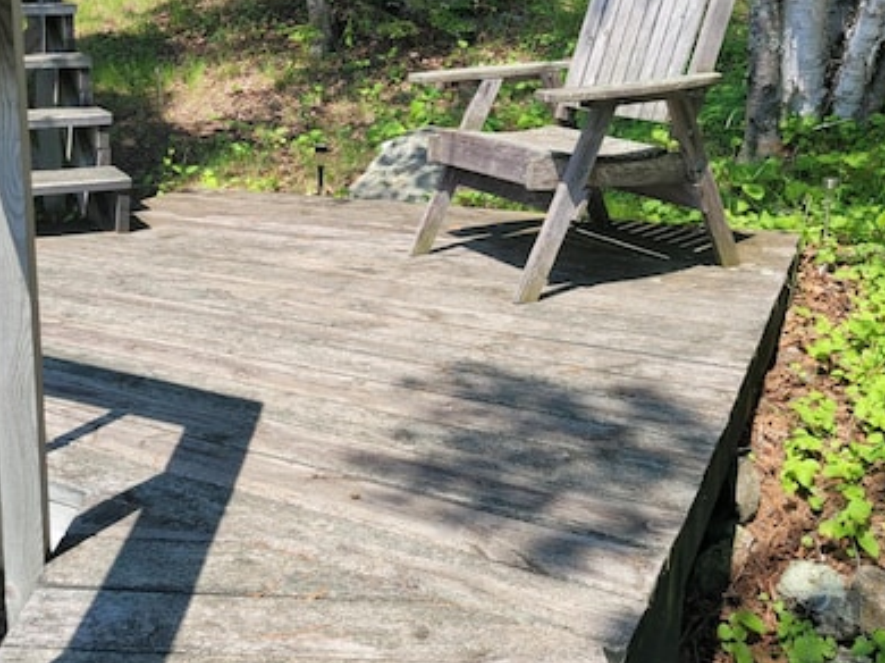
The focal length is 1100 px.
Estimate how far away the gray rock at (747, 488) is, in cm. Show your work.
Edge pixels: (748, 454), (747, 522)
Actual size ≈ 18.8 cm
Apparent size = √((748 − 747)² + (522 − 454)²) = 68 px
Distance from the camera = focal length × actual size ÷ apparent size = 1100 × 18.8 ÷ 68 = 304.1 cm
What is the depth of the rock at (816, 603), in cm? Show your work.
Edge pixels: (780, 576), (855, 631)
Actual size ≈ 22.2 cm
Apparent size = √((855 − 780)² + (631 − 576)²) = 93 px
Distance from the camera = focal length × actual size ÷ apparent size = 1100 × 22.2 ÷ 93 = 262.6 cm
